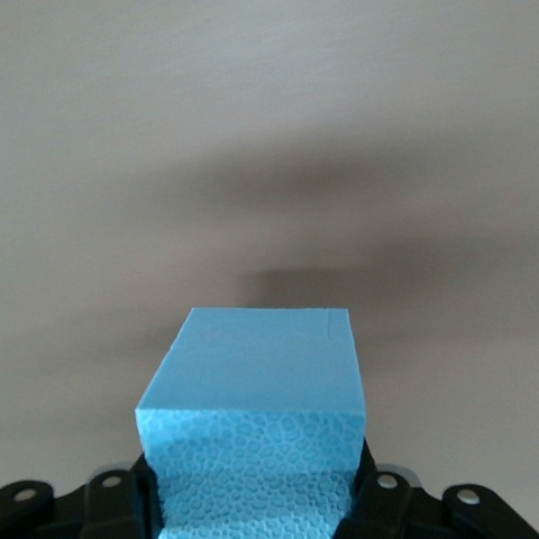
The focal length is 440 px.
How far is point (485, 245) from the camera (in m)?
0.214
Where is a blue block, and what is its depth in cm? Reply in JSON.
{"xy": [253, 410], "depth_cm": 11.5}
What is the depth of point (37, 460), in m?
0.279
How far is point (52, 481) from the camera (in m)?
0.285
